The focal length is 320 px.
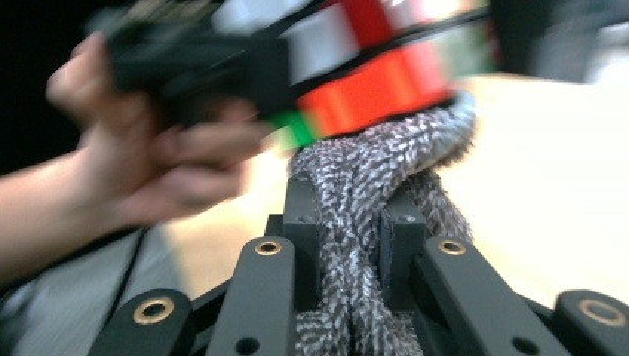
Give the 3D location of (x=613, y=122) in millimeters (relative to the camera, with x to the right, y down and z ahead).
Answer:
(351, -66, 374)

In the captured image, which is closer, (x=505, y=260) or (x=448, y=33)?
(x=448, y=33)

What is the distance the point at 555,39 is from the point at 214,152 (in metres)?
1.745

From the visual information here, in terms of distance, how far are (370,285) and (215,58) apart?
13.7 cm

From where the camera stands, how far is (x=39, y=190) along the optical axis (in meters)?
0.206

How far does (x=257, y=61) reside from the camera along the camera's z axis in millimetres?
172

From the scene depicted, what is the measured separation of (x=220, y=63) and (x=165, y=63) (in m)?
0.028

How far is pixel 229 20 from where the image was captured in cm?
16.8

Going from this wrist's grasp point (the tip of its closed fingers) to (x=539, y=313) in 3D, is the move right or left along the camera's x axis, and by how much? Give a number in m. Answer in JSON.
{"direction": "right", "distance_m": 0.036}

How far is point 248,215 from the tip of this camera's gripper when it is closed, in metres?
0.244

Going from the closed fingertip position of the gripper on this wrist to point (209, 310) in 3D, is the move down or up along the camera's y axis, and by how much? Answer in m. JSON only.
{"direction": "down", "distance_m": 0.020}

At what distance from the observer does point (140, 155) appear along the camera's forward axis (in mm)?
182

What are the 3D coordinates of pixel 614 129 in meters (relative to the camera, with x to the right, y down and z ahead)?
(0.339, -0.055, 0.359)

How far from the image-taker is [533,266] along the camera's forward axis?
0.752 ft

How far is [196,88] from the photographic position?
6.60 inches

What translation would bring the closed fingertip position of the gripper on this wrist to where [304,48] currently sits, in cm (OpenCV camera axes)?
(-1.3, -7.3, 4.7)

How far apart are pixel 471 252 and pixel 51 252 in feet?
0.894

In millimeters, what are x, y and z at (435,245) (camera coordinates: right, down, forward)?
(28, 15, 74)

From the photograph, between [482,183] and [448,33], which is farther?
[482,183]

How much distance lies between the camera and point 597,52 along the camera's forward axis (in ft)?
4.852

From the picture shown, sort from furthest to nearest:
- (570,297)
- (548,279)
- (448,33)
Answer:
1. (548,279)
2. (448,33)
3. (570,297)

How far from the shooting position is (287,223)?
0.251 feet

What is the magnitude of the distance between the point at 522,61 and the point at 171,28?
158.0cm

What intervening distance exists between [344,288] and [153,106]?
14.1 centimetres

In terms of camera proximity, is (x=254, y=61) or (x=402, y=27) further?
(x=254, y=61)

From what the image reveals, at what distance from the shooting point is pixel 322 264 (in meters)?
0.084

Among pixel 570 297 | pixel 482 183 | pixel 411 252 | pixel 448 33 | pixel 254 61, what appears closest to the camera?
pixel 570 297
